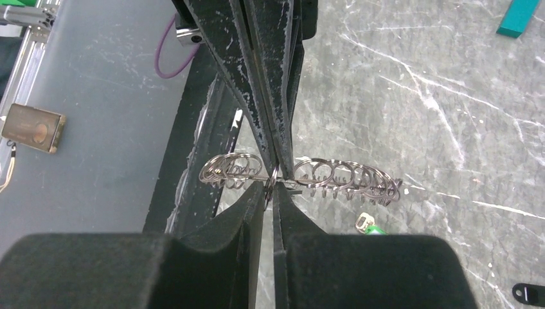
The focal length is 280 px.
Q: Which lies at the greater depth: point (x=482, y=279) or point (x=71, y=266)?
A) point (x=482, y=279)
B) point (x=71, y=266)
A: A)
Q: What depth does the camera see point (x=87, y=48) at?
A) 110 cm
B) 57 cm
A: B)
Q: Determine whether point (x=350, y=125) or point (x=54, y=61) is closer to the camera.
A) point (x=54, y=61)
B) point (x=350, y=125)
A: B)
